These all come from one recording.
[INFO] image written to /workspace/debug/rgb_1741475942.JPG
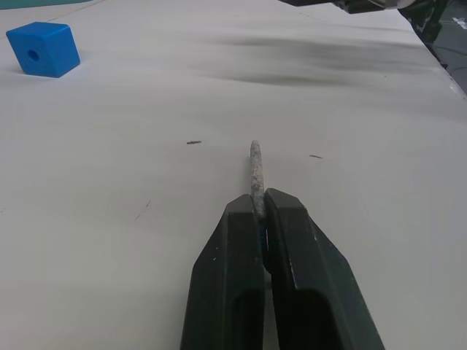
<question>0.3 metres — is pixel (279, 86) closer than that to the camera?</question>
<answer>Yes.</answer>
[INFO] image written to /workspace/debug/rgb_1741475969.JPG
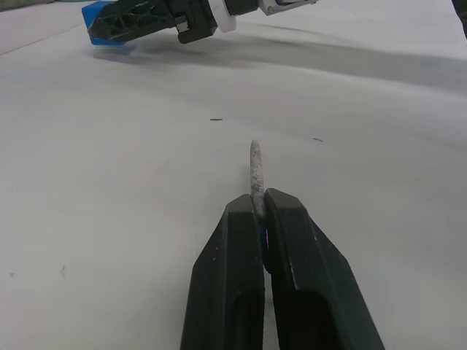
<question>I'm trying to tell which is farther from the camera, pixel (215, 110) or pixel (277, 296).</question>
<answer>Pixel (215, 110).</answer>
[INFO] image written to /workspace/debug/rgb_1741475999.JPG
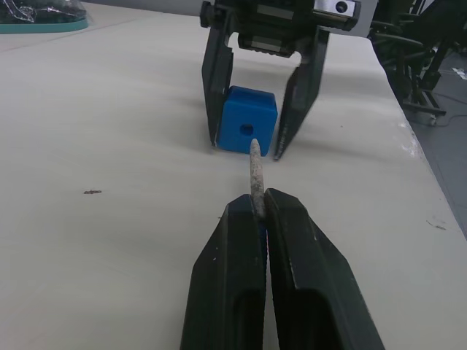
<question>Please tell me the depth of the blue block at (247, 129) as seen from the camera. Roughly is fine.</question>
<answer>0.16 metres.</answer>
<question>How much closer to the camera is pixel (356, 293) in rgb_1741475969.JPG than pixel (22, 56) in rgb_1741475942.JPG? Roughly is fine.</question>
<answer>0.14 metres.</answer>
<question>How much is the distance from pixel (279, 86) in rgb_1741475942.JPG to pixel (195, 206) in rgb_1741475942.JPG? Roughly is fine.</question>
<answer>0.12 metres.</answer>
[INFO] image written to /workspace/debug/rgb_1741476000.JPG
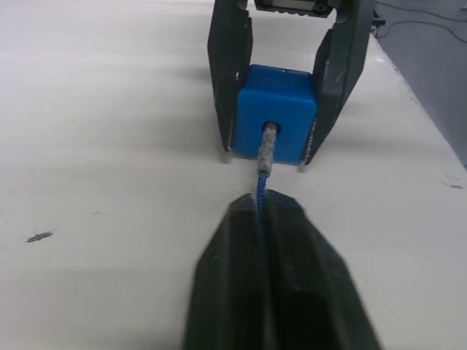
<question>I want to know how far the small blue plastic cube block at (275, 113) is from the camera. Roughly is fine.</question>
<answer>0.11 metres.</answer>
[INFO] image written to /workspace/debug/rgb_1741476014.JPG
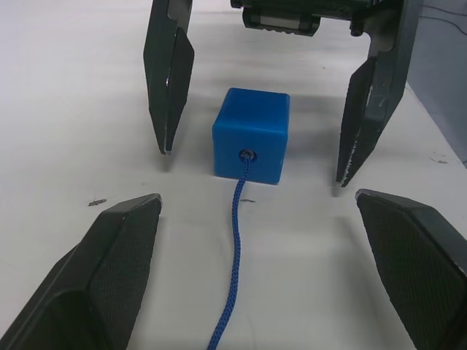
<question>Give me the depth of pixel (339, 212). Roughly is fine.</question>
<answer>0.12 metres.</answer>
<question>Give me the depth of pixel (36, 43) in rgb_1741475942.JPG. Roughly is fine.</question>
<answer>0.19 metres.</answer>
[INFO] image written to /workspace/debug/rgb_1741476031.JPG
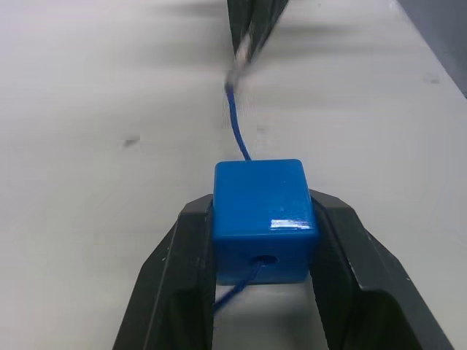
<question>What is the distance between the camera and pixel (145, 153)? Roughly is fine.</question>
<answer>0.13 metres.</answer>
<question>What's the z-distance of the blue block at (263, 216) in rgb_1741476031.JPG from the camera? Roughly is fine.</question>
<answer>0.08 metres.</answer>
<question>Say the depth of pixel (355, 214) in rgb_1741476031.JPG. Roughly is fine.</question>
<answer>0.07 metres.</answer>
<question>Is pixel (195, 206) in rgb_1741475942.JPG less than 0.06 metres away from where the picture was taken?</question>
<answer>No.</answer>
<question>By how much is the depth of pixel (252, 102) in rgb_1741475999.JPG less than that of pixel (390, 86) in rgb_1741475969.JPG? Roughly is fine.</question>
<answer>0.06 metres.</answer>
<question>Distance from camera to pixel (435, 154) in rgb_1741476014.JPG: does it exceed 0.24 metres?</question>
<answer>No.</answer>
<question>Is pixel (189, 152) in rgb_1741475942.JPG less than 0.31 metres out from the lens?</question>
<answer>Yes.</answer>
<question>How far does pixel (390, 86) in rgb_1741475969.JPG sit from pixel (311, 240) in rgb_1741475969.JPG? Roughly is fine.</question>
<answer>0.19 metres.</answer>
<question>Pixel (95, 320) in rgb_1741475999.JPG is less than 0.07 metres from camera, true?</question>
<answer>No.</answer>
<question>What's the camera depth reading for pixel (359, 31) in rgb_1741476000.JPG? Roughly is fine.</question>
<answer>0.10 metres.</answer>
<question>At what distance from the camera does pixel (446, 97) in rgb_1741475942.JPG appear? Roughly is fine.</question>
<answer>0.20 metres.</answer>
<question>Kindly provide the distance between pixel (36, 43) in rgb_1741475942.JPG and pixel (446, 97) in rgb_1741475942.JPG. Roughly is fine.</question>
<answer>0.28 metres.</answer>
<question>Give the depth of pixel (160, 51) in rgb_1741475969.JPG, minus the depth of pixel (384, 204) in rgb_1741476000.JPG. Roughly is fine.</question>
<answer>0.15 metres.</answer>
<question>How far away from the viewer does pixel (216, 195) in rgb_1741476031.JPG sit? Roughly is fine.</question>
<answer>0.08 metres.</answer>
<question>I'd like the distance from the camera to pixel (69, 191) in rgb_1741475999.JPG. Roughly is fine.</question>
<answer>0.13 metres.</answer>
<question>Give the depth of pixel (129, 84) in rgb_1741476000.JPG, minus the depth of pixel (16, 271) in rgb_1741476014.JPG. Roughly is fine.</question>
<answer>0.06 metres.</answer>
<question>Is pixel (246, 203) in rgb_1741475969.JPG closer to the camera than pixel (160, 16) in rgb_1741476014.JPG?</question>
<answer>Yes.</answer>
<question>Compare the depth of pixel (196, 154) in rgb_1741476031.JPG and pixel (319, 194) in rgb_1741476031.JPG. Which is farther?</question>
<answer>Pixel (196, 154) in rgb_1741476031.JPG.</answer>
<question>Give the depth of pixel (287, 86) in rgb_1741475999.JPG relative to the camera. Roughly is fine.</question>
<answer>0.17 metres.</answer>
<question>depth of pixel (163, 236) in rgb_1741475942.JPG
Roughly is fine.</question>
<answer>0.10 metres.</answer>
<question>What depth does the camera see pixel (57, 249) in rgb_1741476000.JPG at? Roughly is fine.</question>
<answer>0.09 metres.</answer>
